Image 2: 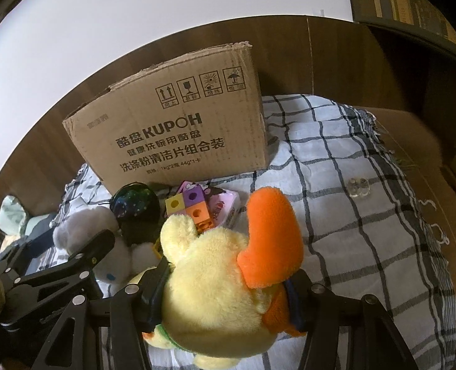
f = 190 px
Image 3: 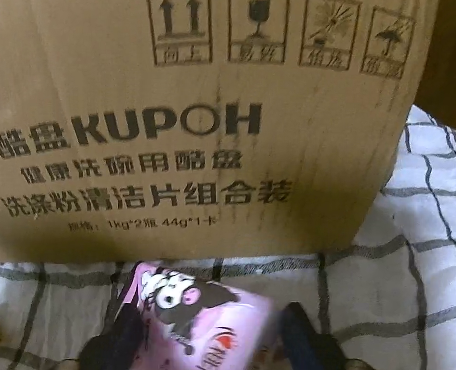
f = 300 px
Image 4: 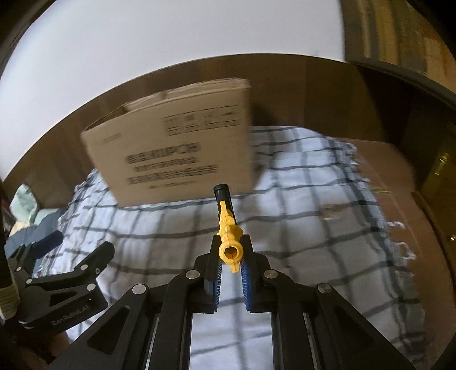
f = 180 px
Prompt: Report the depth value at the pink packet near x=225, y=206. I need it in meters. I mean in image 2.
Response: About 0.189 m.

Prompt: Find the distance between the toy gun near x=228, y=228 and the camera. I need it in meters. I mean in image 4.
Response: About 0.116 m.

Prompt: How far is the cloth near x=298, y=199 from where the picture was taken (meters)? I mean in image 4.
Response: About 0.232 m.

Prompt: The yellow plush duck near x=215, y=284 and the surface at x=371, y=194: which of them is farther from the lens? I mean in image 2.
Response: The surface at x=371, y=194.

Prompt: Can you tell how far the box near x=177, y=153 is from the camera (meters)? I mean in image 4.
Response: About 0.203 m.

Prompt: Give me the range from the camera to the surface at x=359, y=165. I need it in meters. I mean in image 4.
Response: About 0.299 m.

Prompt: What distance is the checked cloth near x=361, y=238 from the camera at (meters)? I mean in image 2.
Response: About 0.150 m.

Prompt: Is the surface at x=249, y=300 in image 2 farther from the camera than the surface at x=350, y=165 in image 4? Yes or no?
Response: No.

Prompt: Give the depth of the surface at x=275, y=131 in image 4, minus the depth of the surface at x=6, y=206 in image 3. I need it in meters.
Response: 0.256 m.

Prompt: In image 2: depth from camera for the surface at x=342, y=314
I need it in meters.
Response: About 0.057 m.

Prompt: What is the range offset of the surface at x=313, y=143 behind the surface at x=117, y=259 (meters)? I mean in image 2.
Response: About 0.100 m.

